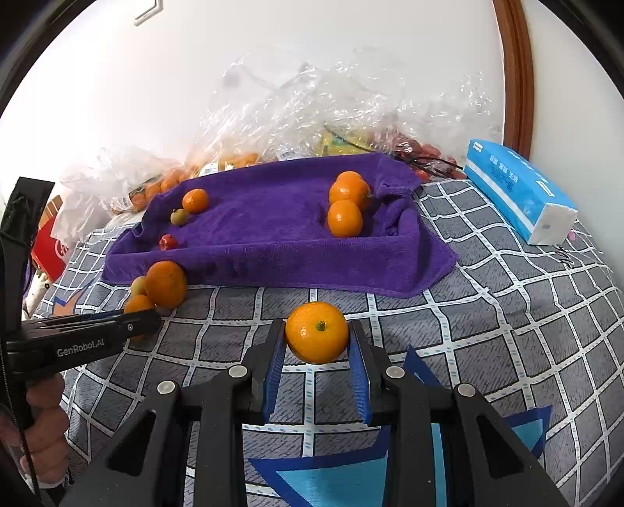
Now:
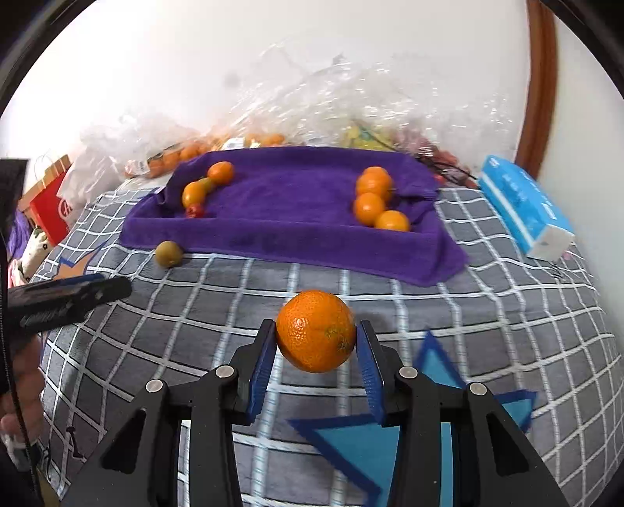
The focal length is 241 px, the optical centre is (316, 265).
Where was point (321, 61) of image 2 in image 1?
[285, 72]
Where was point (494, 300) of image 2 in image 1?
[493, 302]
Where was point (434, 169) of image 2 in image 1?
[415, 165]
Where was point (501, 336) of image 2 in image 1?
[504, 346]
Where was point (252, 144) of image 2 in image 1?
[226, 167]
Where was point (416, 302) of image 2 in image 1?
[396, 318]
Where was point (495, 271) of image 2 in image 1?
[492, 267]
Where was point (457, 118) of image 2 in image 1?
[435, 108]
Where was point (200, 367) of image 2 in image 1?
hidden
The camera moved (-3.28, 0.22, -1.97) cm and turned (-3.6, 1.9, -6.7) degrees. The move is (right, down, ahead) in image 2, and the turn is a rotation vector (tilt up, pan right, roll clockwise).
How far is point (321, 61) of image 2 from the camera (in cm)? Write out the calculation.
Same point in image 1: (285, 72)
Lens distortion: too large to triangulate
Depth by eye: about 33.9 cm
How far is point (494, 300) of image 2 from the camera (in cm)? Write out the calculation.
Same point in image 1: (493, 302)
Lens distortion: too large to triangulate
Depth by eye: about 15.7 cm
